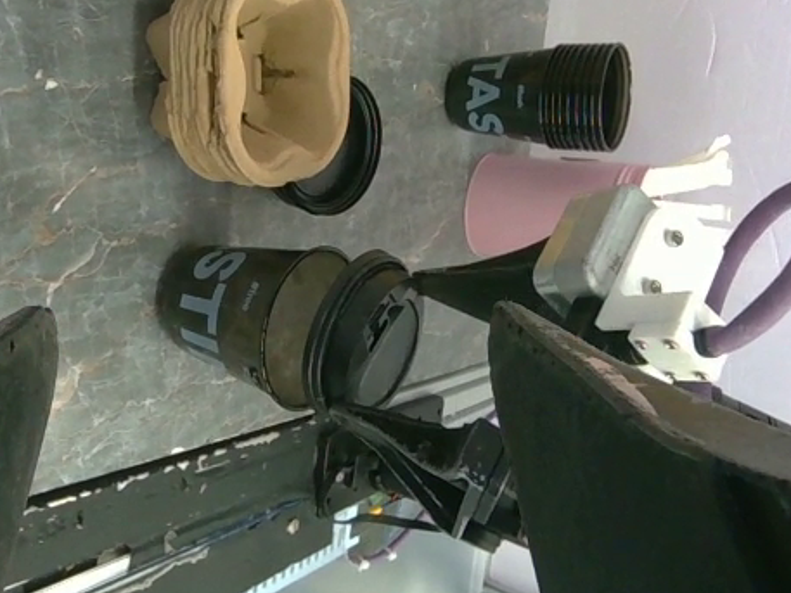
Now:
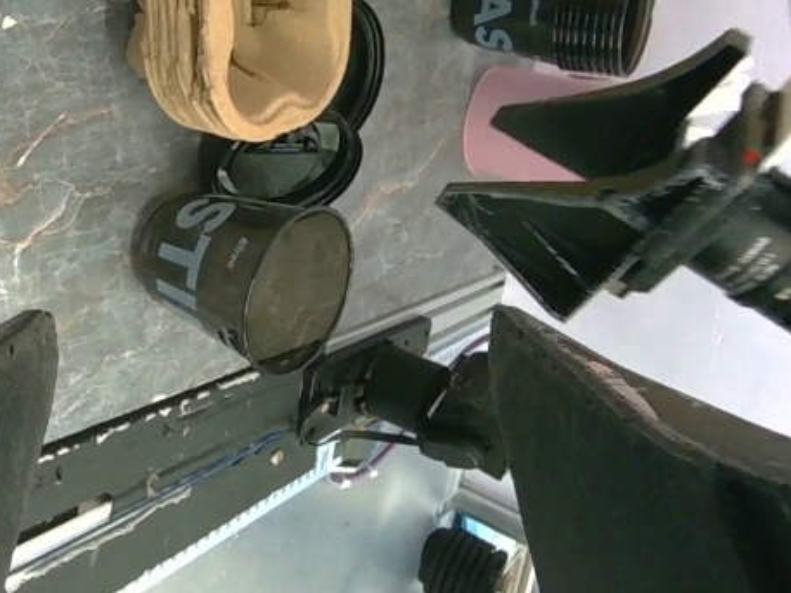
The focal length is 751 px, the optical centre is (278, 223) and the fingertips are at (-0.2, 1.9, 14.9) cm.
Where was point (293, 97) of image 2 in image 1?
[299, 150]
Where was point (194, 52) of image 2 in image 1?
[212, 104]
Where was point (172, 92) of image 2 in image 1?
[192, 142]
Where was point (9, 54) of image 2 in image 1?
[50, 111]
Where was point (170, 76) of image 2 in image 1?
[190, 127]
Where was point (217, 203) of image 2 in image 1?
[230, 253]
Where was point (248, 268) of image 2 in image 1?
[263, 307]
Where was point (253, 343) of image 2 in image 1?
[273, 378]
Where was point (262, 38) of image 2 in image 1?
[270, 105]
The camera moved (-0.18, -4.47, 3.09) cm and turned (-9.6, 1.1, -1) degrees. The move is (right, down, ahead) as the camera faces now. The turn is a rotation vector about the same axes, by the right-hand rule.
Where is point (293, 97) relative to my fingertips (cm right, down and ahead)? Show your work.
Match in image 1: (299, 150)
Lens distortion: small
Without the rotation = (299, 150) rotated by (9.6, -1.1, 1) degrees = (287, 20)
Shift in y = 20 - 97 = -77 px
Pixels from centre = 20 - 223 = -203 px
Depth = (focal length * move down - pixels from centre * move ahead) / shift = (751 * (-4.47) - (-203) * 3.09) / (-77) = (-3356.97 - (-627.27)) / (-77) = -2729.7 / (-77) = 35.5 cm
Right of the camera = (x - centre x) * depth / focal length = (293 - 278) * 35.5 / 751 = 0.7 cm
Down from the camera = (y - centre y) * depth / focal length = (97 - 223) * 35.5 / 751 = -6.0 cm
Offset = (right, down, depth) - fingertips = (0.7, -6.0, 35.5) - (-0.2, 1.9, 14.9) = (0.9, -7.9, 20.6) cm
Is that point where the fingertips would close? no
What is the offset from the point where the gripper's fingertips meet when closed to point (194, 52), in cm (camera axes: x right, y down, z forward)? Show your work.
Match in image 1: (212, 104)
Lens distortion: small
Without the rotation = (212, 104) rotated by (9.6, -1.1, 1) degrees = (198, -31)
Shift in y = -31 - 52 = -83 px
Pixels from centre = -31 - 223 = -254 px
Depth = (focal length * move down - pixels from centre * move ahead) / shift = (751 * (-4.47) - (-254) * 3.09) / (-83) = (-3356.97 - (-784.86)) / (-83) = -2572.11 / (-83) = 31.0 cm
Right of the camera = (x - centre x) * depth / focal length = (194 - 278) * 31.0 / 751 = -3.5 cm
Down from the camera = (y - centre y) * depth / focal length = (52 - 223) * 31.0 / 751 = -7.1 cm
Offset = (right, down, depth) - fingertips = (-3.5, -7.1, 31.0) - (-0.2, 1.9, 14.9) = (-3.3, -9.0, 16.1) cm
Is that point where the fingertips would close? no
